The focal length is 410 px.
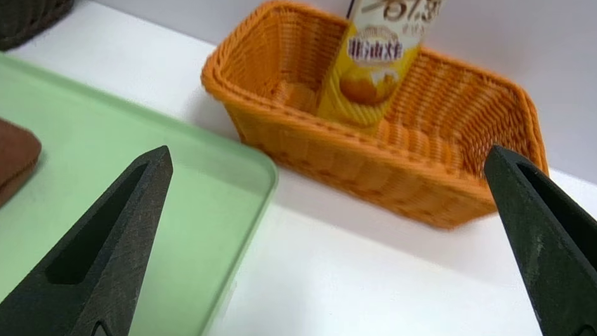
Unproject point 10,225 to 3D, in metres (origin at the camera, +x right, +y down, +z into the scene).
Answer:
(-0.209, 0.041, 0.291)

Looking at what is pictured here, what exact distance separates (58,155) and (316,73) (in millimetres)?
276

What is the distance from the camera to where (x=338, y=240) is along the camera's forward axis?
0.350 metres

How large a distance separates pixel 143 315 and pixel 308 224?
0.489ft

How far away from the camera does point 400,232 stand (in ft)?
1.216

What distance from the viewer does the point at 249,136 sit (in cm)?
37.4

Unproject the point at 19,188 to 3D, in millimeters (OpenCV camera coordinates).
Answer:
(-216, 16, 313)

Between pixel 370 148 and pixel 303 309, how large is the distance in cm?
12.8

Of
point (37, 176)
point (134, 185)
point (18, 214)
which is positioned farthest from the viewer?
point (37, 176)

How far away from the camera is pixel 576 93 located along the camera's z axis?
43.1 centimetres

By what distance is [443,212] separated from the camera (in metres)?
0.358

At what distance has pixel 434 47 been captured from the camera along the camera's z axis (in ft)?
1.454

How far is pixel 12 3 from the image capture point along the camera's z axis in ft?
1.298

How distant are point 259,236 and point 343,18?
0.841 feet

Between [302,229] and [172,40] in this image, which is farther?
[172,40]

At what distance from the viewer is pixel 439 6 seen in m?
0.298

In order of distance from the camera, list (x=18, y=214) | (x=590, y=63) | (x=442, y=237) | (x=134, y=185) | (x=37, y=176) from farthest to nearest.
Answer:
1. (x=590, y=63)
2. (x=442, y=237)
3. (x=37, y=176)
4. (x=18, y=214)
5. (x=134, y=185)

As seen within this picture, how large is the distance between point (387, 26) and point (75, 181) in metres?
0.273

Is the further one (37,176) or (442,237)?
(442,237)

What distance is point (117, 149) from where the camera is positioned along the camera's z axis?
362 millimetres

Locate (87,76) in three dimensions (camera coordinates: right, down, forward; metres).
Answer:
(-0.220, -0.096, 0.427)

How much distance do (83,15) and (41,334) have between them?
0.542m
